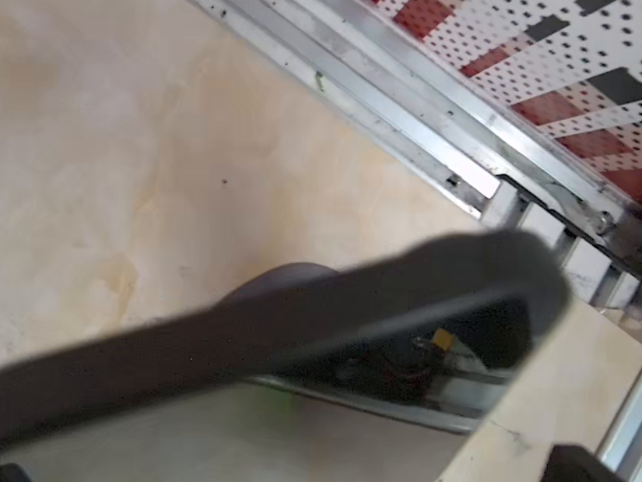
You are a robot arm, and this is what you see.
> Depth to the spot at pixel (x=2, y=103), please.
20.1 centimeters.
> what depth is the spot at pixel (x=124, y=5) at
20.7 centimeters.
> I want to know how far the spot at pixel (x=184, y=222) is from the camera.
21.7 centimeters.
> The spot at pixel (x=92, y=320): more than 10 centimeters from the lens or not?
Yes.
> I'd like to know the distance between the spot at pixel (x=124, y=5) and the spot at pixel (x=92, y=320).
12.3 centimeters.
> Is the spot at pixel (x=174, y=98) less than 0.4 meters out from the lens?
Yes.
